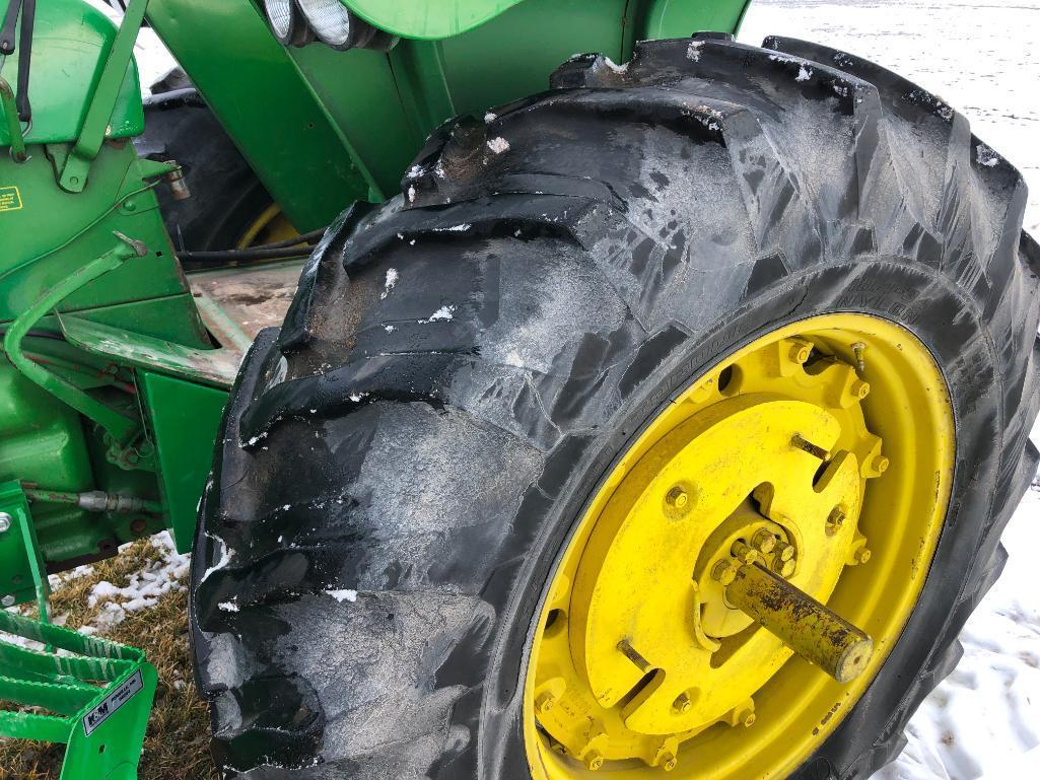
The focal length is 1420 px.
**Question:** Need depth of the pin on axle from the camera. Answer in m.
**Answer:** The camera is 2.07 m from the pin on axle.

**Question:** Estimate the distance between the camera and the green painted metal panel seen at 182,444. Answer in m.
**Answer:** About 2.18 m.

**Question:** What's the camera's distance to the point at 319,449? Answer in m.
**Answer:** Maybe 1.83 m.

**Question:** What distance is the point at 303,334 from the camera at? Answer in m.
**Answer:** Roughly 1.87 m.

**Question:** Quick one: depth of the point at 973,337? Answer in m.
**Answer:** About 2.10 m from the camera.

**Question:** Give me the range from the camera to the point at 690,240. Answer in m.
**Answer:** 1.84 m.

